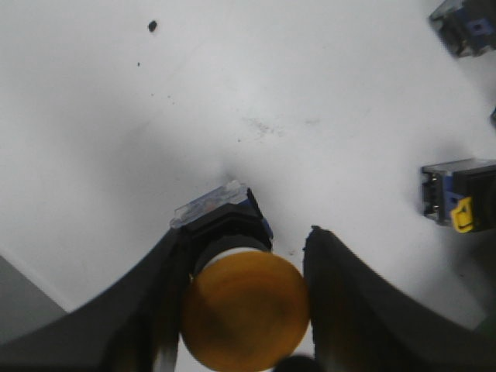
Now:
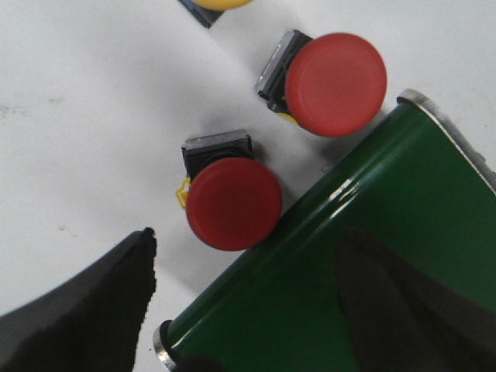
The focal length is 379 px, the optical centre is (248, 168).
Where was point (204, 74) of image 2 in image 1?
[447, 102]
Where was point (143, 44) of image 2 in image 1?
[397, 72]
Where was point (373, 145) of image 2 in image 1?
out of view
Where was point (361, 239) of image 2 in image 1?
on the gripper
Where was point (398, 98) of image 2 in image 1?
out of view
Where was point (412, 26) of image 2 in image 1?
out of view
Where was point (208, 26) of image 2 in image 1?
[473, 55]
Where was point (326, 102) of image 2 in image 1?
out of view
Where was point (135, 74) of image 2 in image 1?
[385, 100]
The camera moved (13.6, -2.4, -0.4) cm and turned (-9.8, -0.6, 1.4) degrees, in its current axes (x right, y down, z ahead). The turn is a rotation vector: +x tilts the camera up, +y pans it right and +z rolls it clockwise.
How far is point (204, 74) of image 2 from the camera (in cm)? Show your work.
In image 1: (447, 102)
Lens distortion: small
Corrected for the turn = (447, 102) rotated by (9.8, 0.6, -1.4) degrees = (459, 27)
Disparity in x = 459 - 204 = 255 px
Pixels from centre = 459 - 248 = 211 px
Depth = (focal length * move right - pixels from centre * move ahead) / disparity = (379 * 13.6 - 211 * (-0.4)) / 255 = (5154.4 - (-84.4)) / 255 = 5238.8 / 255 = 20.5 cm
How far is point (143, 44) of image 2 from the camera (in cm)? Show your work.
In image 1: (397, 72)
Lens distortion: small
Corrected for the turn = (397, 72) rotated by (9.8, 0.6, -1.4) degrees = (408, -5)
Disparity in x = 408 - 143 = 265 px
Pixels from centre = 408 - 248 = 160 px
Depth = (focal length * move right - pixels from centre * move ahead) / disparity = (379 * 13.6 - 160 * (-0.4)) / 265 = (5154.4 - (-64)) / 265 = 5218.4 / 265 = 19.7 cm
